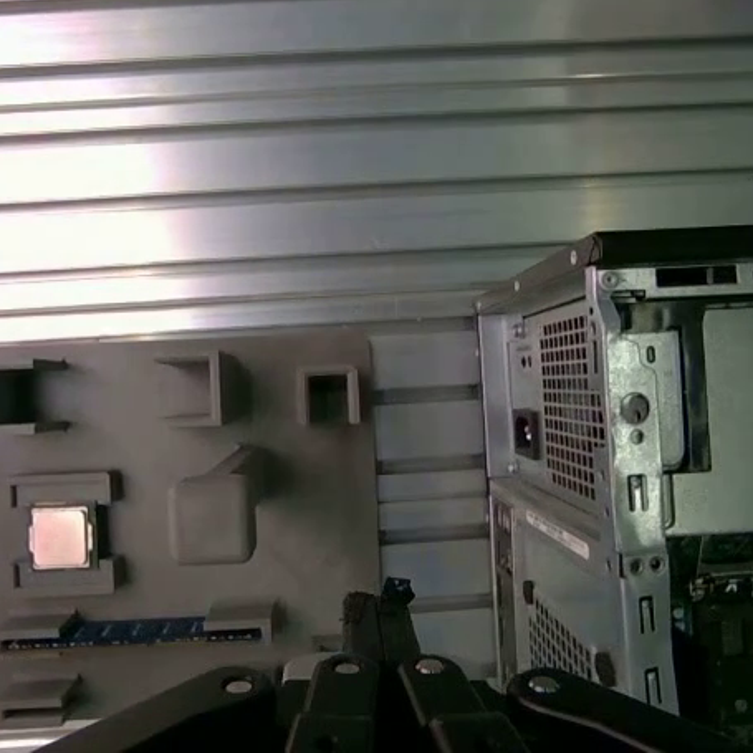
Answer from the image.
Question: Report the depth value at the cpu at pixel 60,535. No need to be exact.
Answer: 14 inches, roughly.

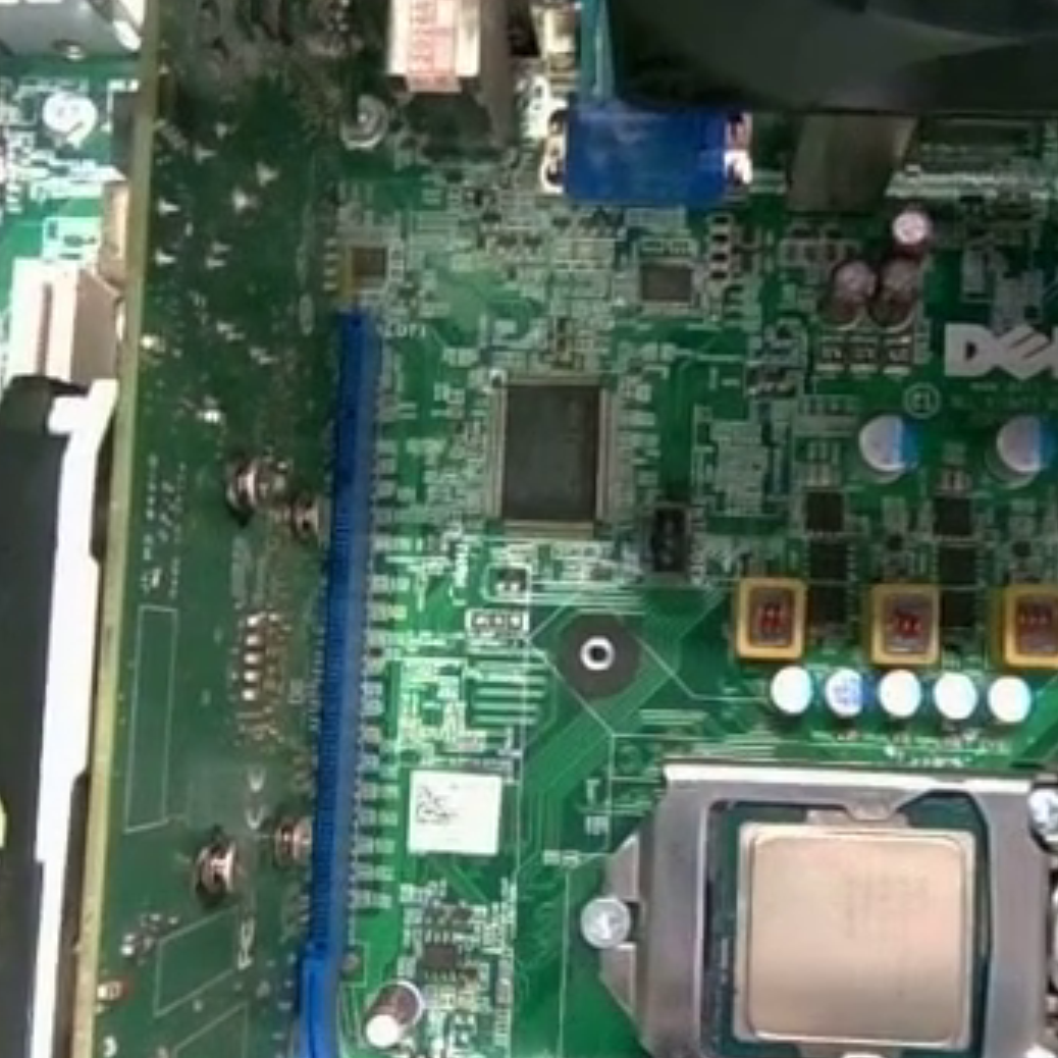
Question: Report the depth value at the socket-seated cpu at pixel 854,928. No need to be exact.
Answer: 7 inches, roughly.

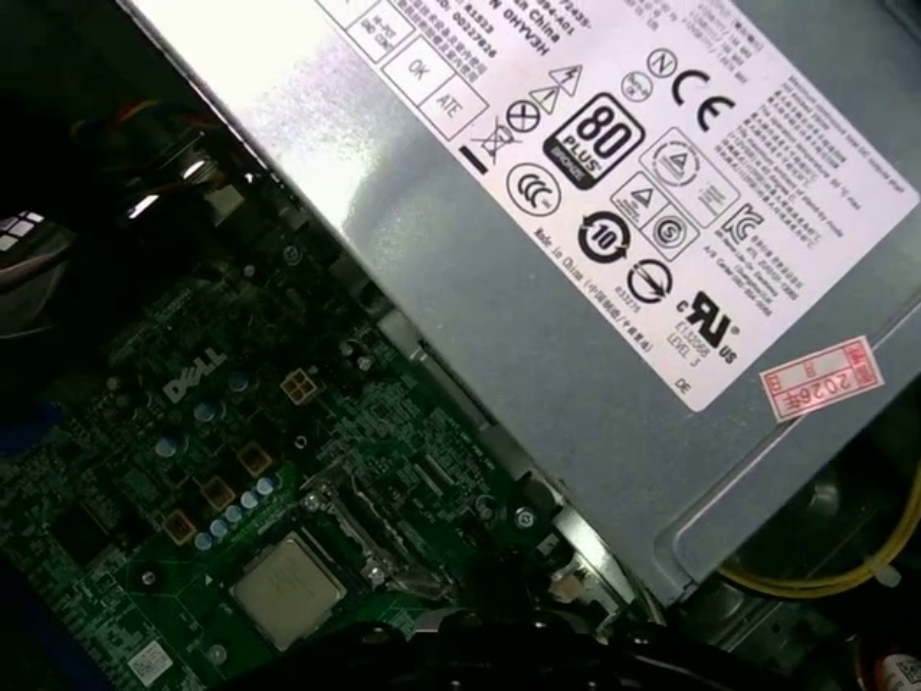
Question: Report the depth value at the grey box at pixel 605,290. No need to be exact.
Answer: 3 inches, roughly.

